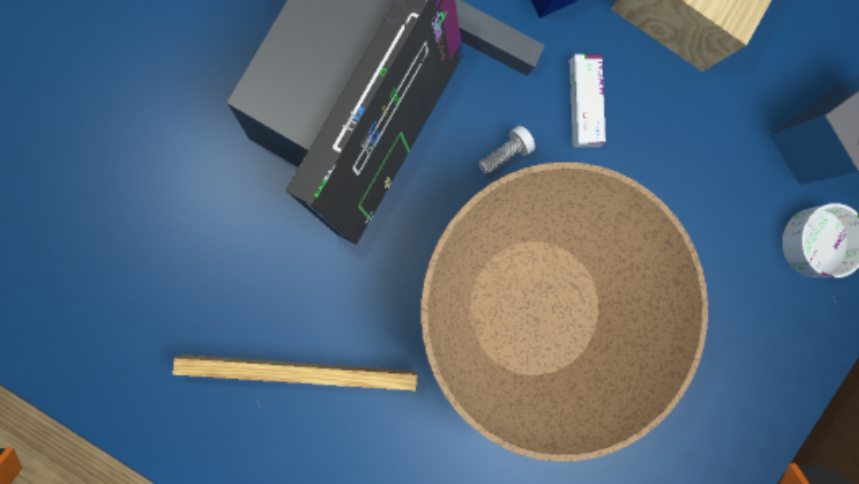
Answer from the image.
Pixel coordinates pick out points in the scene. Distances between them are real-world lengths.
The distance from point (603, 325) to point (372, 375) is 15.7cm.
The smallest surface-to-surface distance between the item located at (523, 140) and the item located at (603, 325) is 3.6cm.
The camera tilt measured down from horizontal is 80 deg.
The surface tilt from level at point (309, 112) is 0 deg.
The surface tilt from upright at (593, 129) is 90 deg.
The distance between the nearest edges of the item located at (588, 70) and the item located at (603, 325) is 5.3cm.
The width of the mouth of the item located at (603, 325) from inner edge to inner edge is 16.2cm.
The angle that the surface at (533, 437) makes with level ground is 63 deg.
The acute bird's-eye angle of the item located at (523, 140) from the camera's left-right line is 35 deg.
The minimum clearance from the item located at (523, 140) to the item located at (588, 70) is 3.1cm.
